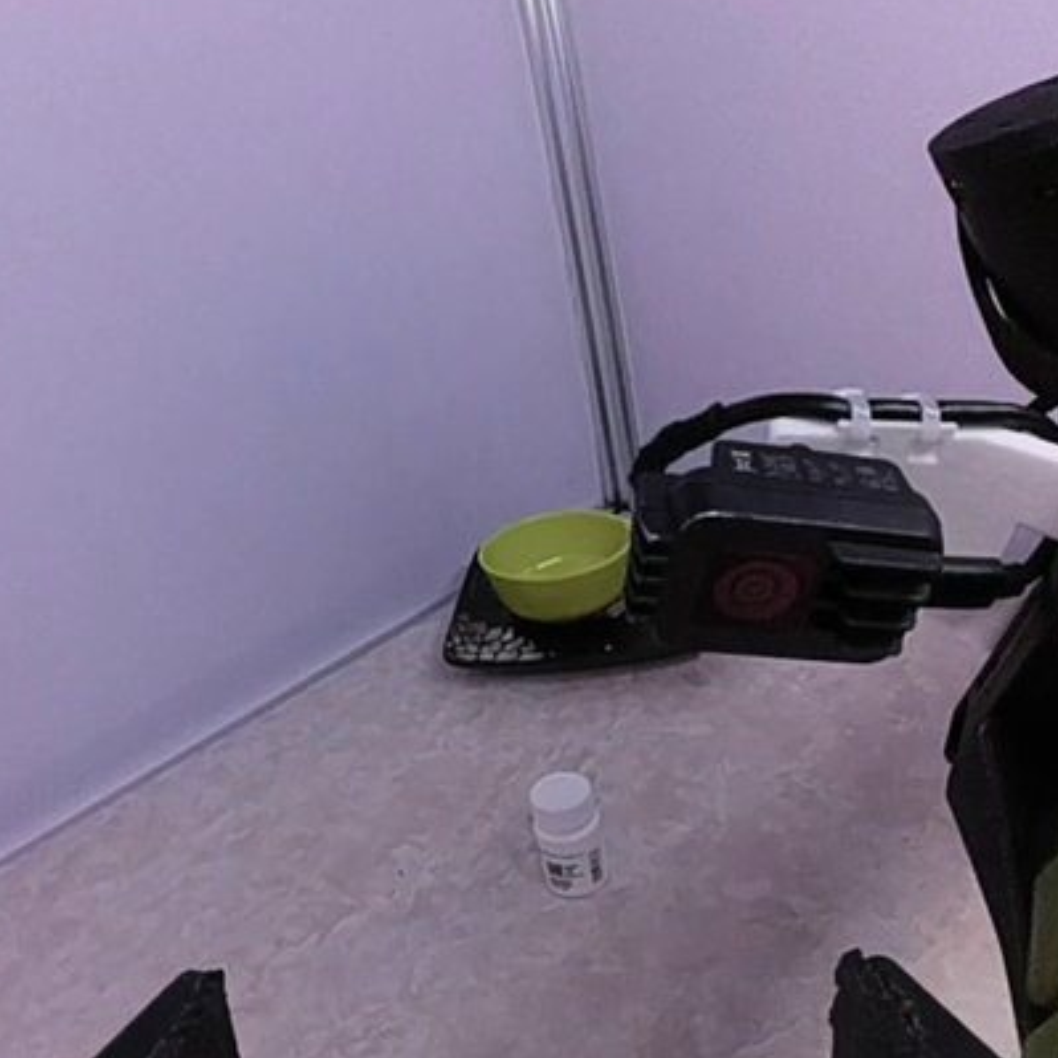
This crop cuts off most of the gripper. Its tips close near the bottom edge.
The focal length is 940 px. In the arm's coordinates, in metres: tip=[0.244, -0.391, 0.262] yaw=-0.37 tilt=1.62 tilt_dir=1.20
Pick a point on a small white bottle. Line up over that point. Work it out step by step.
Small white bottle: pixel (563, 796)
Spot straight below the gripper: below the picture
Error right in the picture ≈ -0.014 m
Error up in the picture ≈ 0.282 m
Picture right, in the arm's axes = (cos(yaw), sin(yaw)) = (cos(-0.37), sin(-0.37)) = (0.932, -0.362)
Picture up, in the arm's axes = (-sin(yaw), cos(yaw)) = (0.362, 0.932)
Move = error right · picture right + error up · picture up = -0.014 · (0.932, -0.362) + 0.282 · (0.362, 0.932) = (0.089, 0.268) m
Target = tip + move = (0.244, -0.391) + (0.089, 0.268) = (0.333, -0.123) m
Distance to move = √(0.089² + 0.268²) = 0.282 m
Lined up already (within 0.02 m)? 0.282 ≥ 0.02, so no
